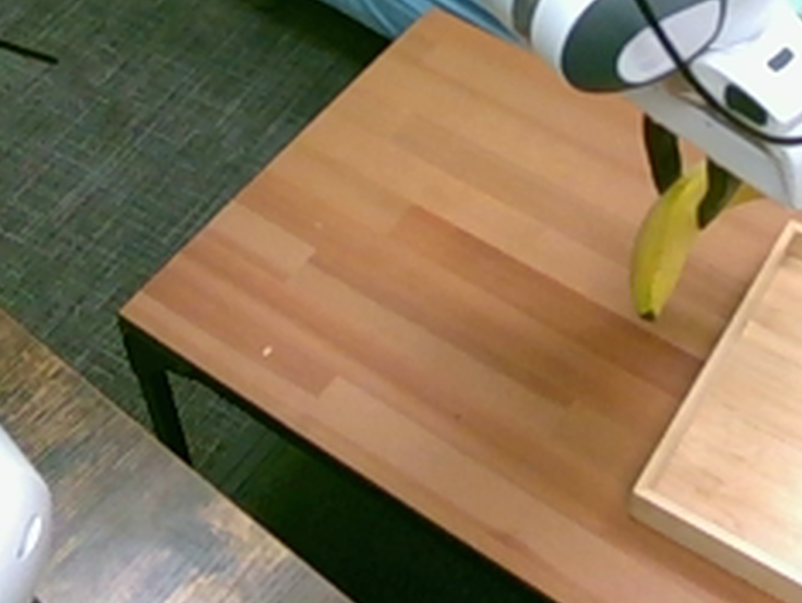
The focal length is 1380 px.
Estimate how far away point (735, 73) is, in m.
0.841
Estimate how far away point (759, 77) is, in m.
0.839
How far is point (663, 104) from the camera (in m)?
0.947
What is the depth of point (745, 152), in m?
0.901
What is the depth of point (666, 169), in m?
1.008
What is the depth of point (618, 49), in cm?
74.6
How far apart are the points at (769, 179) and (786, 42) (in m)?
0.098
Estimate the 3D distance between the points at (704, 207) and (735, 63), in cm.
18.4
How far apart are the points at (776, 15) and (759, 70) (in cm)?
3.6
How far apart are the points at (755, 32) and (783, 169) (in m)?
0.097
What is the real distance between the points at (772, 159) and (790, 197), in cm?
2.8
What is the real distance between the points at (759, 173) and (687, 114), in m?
0.063
